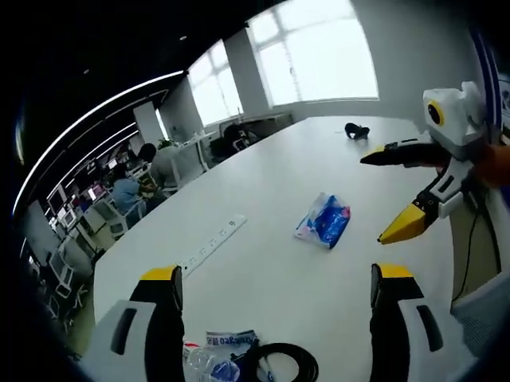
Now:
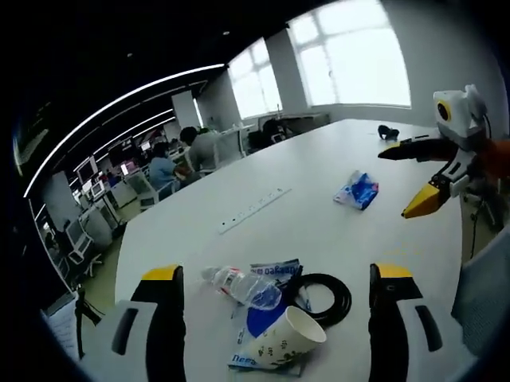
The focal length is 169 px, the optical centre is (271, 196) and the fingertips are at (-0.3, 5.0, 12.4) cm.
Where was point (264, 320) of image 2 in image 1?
out of view
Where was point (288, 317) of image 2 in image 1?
out of view
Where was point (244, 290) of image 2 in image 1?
[200, 367]
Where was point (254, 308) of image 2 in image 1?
[216, 378]
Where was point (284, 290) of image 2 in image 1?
[241, 365]
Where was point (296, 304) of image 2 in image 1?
[258, 378]
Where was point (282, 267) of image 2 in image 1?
[237, 337]
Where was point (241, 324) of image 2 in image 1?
out of view
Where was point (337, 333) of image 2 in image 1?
out of view
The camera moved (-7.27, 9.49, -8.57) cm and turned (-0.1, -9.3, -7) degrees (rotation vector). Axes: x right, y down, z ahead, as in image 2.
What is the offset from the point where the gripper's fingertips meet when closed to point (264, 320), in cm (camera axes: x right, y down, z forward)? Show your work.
In image 1: out of view, so can't triangulate
Depth ≈ 21.6 cm
Right of the camera ≈ -1.1 cm
Down from the camera ≈ 19.8 cm
From the fingertips = (right, down, depth) − fingertips = (-1.1, 19.8, 21.6) − (-0.3, 5.0, 12.4) = (-0.8, 14.8, 9.2) cm
Would the fingertips close on that exact spot? no
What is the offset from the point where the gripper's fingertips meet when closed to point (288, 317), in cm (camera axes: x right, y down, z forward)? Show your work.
In image 1: out of view, so can't triangulate
Depth ≈ 15.3 cm
Right of the camera ≈ 1.8 cm
Down from the camera ≈ 13.6 cm
From the fingertips = (right, down, depth) − fingertips = (1.8, 13.6, 15.3) − (-0.3, 5.0, 12.4) = (2.1, 8.6, 2.9) cm
Would the fingertips close on that exact spot? no
